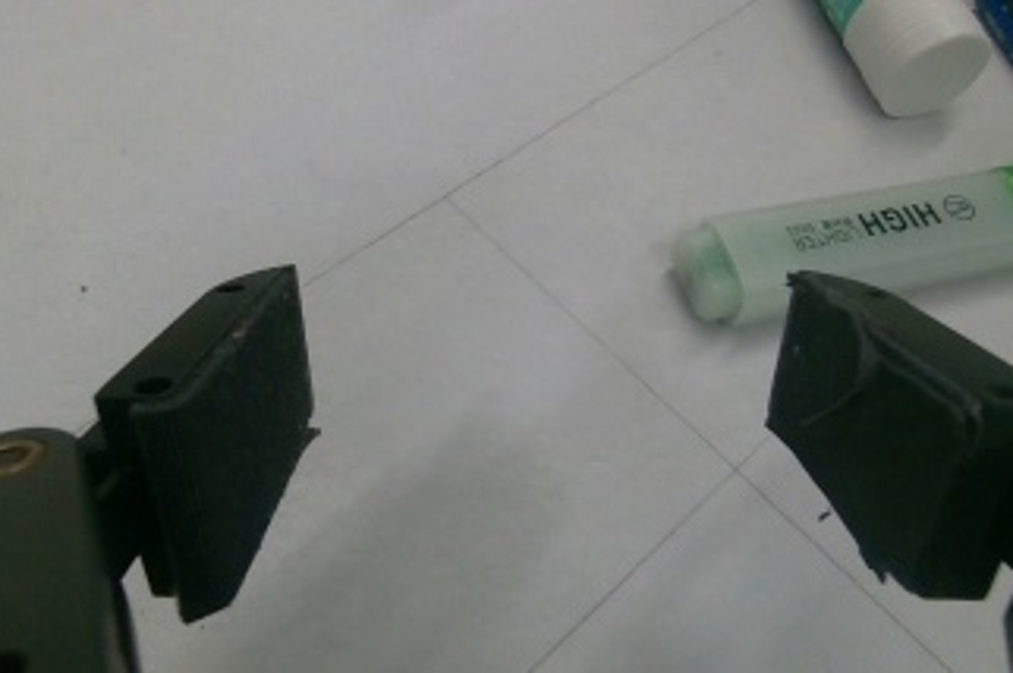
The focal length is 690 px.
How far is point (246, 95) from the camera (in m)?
0.183
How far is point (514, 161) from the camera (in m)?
0.174
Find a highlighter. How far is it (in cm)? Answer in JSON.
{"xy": [917, 231], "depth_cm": 14.9}
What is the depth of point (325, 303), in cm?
15.4
